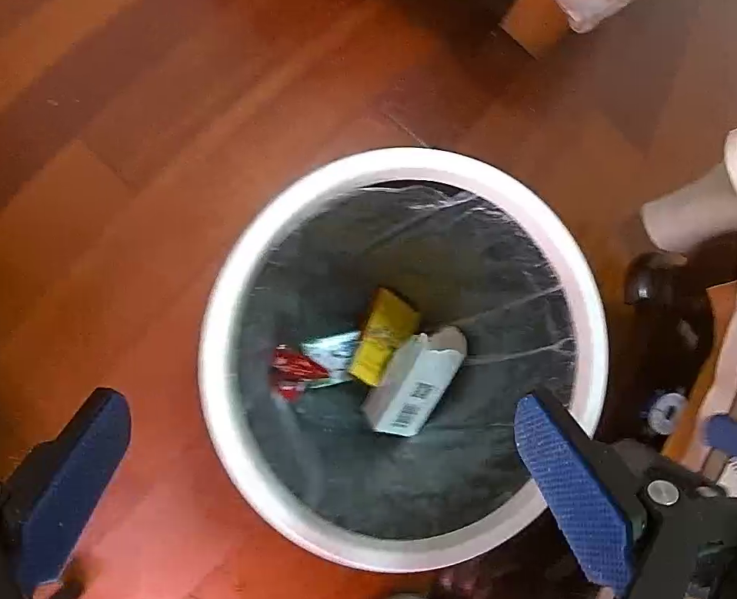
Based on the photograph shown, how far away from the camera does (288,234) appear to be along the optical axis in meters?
0.253

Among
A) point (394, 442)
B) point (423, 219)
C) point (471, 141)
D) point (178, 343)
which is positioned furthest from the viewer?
point (471, 141)

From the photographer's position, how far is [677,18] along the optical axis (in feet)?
2.502

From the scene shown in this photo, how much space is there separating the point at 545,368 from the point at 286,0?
0.556 meters

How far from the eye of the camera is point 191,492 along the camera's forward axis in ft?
1.467

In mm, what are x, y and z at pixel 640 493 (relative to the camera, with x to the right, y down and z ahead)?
(51, 37, 73)

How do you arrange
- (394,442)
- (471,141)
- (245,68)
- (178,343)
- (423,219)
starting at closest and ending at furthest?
(423,219) → (394,442) → (178,343) → (245,68) → (471,141)

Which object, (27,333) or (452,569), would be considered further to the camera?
(452,569)

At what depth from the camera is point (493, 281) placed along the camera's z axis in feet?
1.135

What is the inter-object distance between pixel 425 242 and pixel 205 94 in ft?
1.123

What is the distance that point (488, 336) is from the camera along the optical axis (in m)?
0.384

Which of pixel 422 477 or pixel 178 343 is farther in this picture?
pixel 178 343

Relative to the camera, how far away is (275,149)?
512 millimetres

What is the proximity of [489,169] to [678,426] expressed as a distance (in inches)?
11.54

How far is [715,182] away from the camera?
1.553 feet

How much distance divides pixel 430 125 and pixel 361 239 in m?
0.291

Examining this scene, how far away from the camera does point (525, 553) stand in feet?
1.590

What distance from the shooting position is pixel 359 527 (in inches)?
9.91

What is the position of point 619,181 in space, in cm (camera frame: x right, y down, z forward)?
(38.4, -16.8, 62.7)

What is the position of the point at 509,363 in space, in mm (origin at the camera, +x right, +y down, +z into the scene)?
(110, 50, 354)

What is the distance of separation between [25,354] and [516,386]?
0.490m

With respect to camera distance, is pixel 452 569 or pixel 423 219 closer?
pixel 423 219

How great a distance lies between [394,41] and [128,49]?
35.5 centimetres
